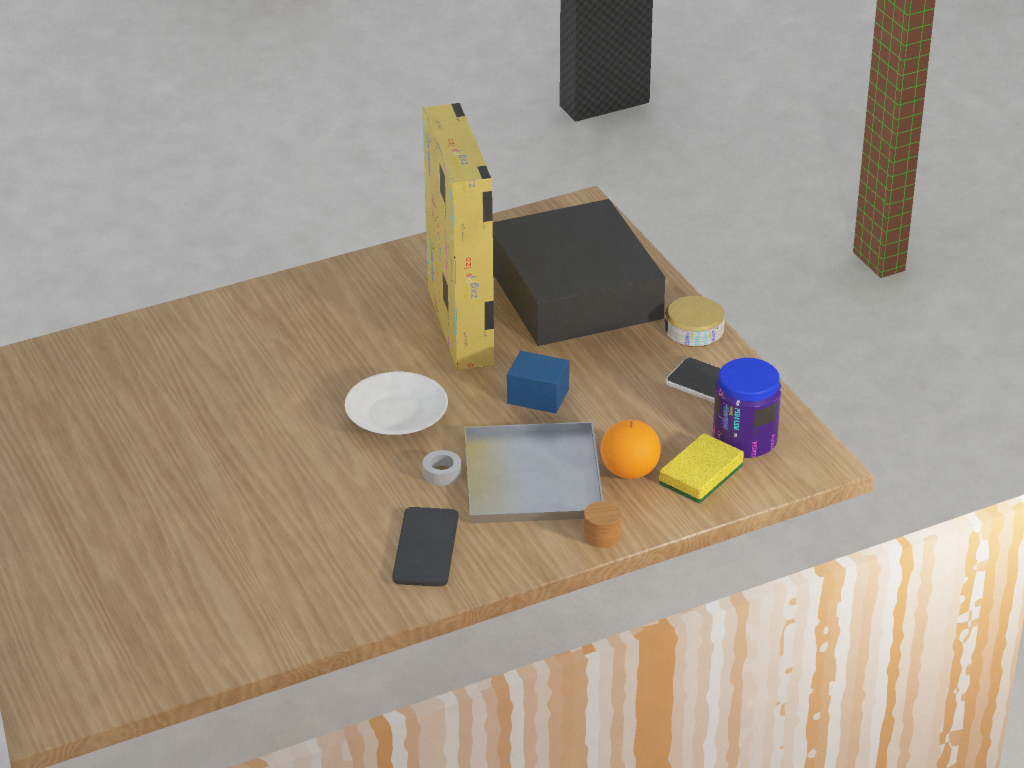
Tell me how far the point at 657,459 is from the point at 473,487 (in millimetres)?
246

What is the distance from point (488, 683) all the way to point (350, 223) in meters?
2.684

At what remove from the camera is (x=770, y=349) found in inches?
191.72

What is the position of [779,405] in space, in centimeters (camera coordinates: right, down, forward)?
(35.7, 2.9, 325.4)

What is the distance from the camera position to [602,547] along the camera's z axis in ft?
10.280

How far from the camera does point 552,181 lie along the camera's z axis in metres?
5.370

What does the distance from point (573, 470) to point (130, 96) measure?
8.922 ft

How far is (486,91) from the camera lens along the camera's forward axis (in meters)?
5.681

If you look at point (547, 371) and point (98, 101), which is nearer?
point (547, 371)

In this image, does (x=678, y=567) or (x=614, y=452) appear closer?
(x=614, y=452)

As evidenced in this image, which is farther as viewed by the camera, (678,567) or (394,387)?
(678,567)

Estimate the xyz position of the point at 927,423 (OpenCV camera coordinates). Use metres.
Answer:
(0.796, 0.076, 4.677)

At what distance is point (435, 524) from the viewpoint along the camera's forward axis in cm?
316.0

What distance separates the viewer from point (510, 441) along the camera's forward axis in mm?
3305

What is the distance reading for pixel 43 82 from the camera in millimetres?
5725

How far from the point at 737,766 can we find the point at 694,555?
1.462 meters

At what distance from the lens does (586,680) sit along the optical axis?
2.712m
